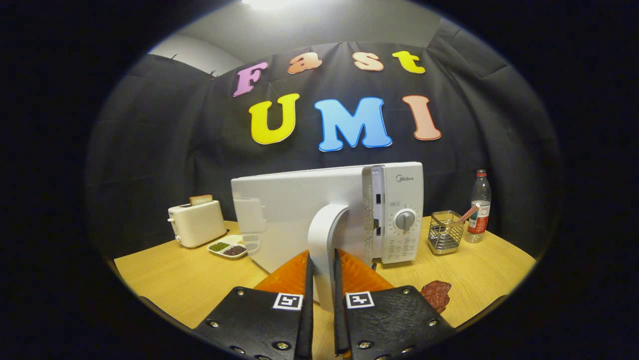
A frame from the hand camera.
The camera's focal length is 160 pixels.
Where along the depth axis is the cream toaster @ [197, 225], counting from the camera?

Around 0.44 m.

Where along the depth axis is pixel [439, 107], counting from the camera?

Around 0.61 m.

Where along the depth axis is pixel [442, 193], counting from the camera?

Around 0.63 m.

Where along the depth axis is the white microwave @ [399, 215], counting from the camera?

Around 0.26 m.

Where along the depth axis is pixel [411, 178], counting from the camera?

Around 0.25 m.

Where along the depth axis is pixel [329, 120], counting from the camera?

Around 0.73 m.

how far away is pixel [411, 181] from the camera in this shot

Around 0.26 m.

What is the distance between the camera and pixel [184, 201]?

Its depth is about 0.76 m.

